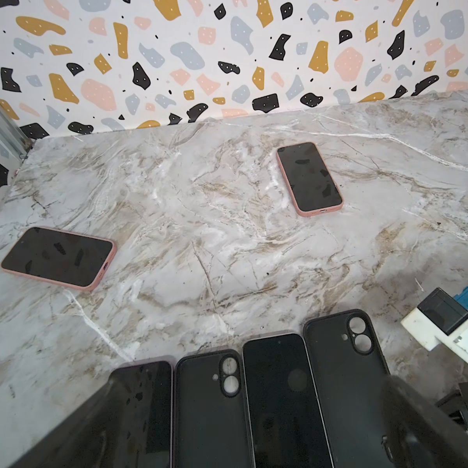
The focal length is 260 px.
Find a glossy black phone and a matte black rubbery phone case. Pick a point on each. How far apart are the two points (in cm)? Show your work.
Glossy black phone: at (280, 389), depth: about 27.2 cm
Matte black rubbery phone case: at (343, 365), depth: about 28.5 cm
Difference across the image: about 7.1 cm
Depth difference = 28.5 - 27.2 = 1.3 cm
Total distance = sqrt(difference across the image^2 + depth difference^2) = sqrt(7.1^2 + 1.3^2) = 7.2 cm
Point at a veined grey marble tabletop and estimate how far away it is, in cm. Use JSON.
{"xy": [246, 250], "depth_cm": 37.4}
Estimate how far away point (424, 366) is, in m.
0.283
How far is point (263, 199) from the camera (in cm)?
42.6
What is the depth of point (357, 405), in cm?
26.5
